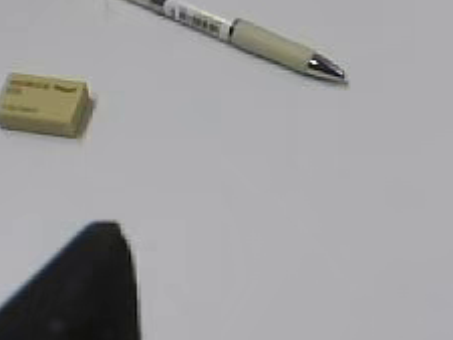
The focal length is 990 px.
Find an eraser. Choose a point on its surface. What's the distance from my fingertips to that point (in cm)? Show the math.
Where the fingertips would meet: pixel (344, 292), depth ~ 12.1 cm
Eraser: pixel (39, 103), depth ~ 39.6 cm
Ahead = object depth - fingertip depth = 39.6 - 12.1 = 27.5 cm
Right of the fingertips ~ -12.5 cm
Down from the fingertips ~ -1.8 cm
Total distance = sqrt(ahead**2 + right**2 + down**2) = sqrt(27.5**2 + (-12.5)**2 + (-1.8)**2) = 30.3 cm
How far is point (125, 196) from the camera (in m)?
0.384
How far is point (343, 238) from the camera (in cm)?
37.9
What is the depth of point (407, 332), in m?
0.357
